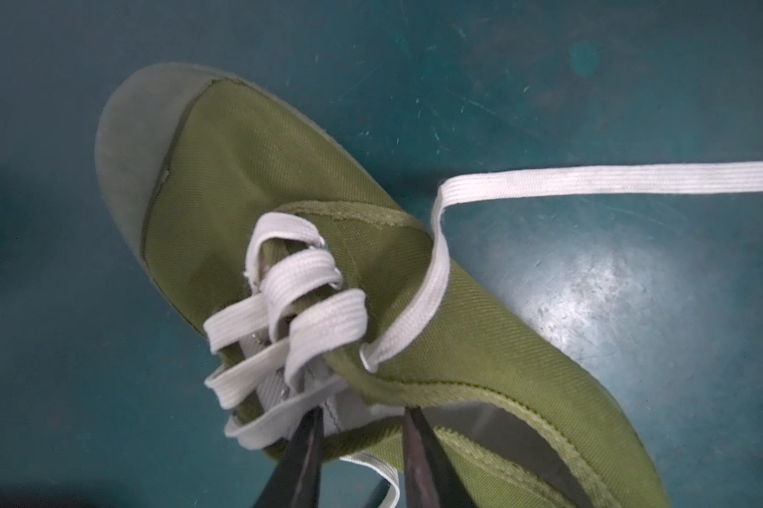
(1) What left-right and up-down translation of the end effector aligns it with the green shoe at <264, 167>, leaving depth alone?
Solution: 42 mm to the left; 63 mm up.
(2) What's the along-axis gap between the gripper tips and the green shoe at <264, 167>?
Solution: 68 mm.
